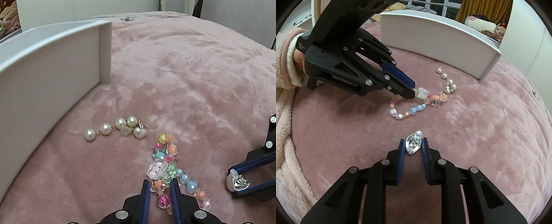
| the pink cloth at 208,82 camera depth (mm) | 237 |
| the earring at 238,182 z distance from camera (mm) | 115 |
| distance between the white open box at 24,89 and point 206,137 (mm) | 186 |
| depth to point 77,93 (mm) | 199 |
| point 272,110 depth (from camera) (mm) | 192 |
| point 155,121 to the earring at 238,182 dist (mm) | 108 |
